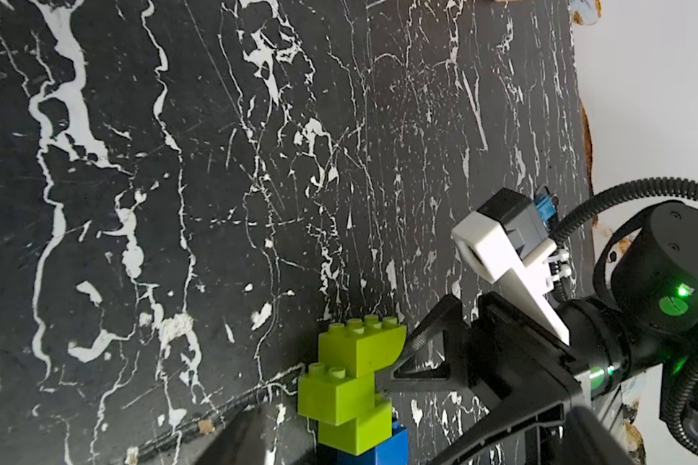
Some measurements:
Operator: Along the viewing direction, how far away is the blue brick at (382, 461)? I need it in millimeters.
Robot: Roughly 279 mm.
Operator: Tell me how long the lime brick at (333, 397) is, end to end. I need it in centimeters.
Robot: Best guess, 4.3 cm.
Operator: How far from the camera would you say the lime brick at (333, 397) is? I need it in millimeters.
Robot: Close to 258 mm.
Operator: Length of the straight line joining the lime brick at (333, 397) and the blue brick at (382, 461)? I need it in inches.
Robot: They're about 2.1 in apart.
